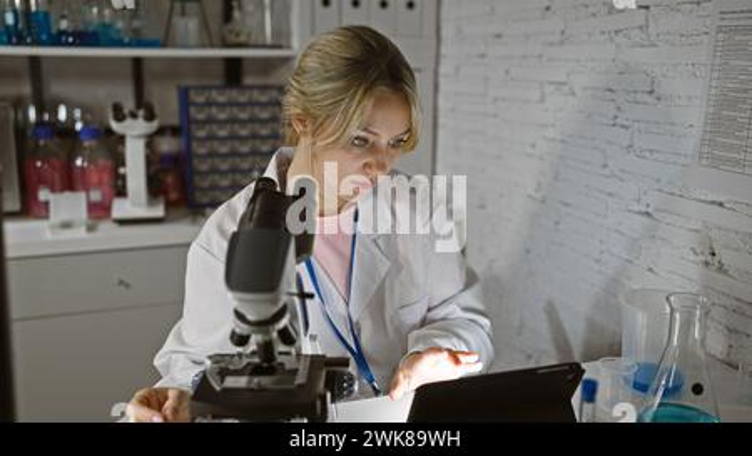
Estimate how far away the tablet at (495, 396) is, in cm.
74.8
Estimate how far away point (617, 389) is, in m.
1.05
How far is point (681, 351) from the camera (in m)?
0.98
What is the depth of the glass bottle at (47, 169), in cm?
191.4
